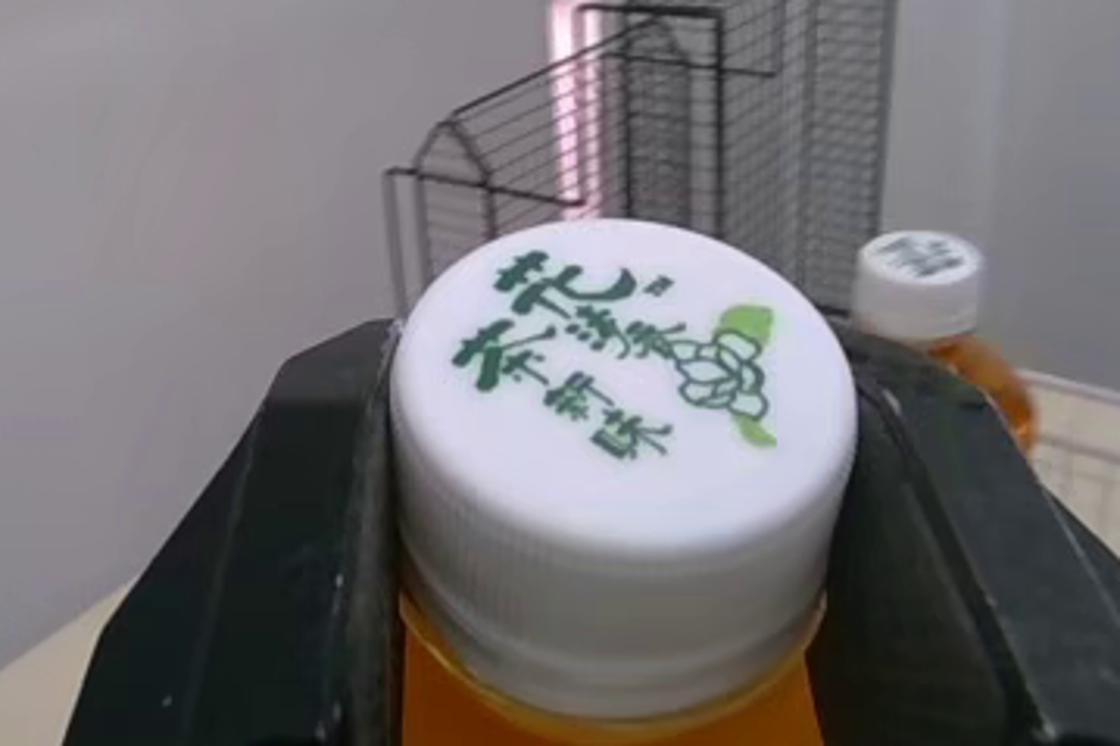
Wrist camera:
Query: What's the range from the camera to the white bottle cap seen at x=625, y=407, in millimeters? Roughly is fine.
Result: 79 mm
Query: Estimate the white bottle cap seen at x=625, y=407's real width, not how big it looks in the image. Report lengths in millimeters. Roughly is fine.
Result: 28 mm
